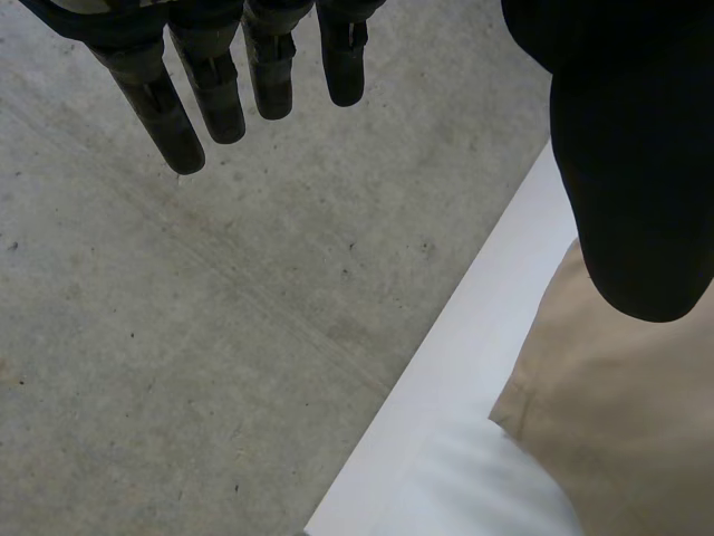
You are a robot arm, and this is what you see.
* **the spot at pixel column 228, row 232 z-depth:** 23.4 inches.
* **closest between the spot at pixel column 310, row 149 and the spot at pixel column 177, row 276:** The spot at pixel column 177, row 276.
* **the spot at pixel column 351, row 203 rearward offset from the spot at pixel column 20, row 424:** 6.5 inches.
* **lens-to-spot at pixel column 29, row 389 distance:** 19.5 inches.
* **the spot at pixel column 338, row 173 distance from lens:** 25.8 inches.
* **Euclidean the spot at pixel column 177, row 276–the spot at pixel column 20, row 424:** 9.2 inches.
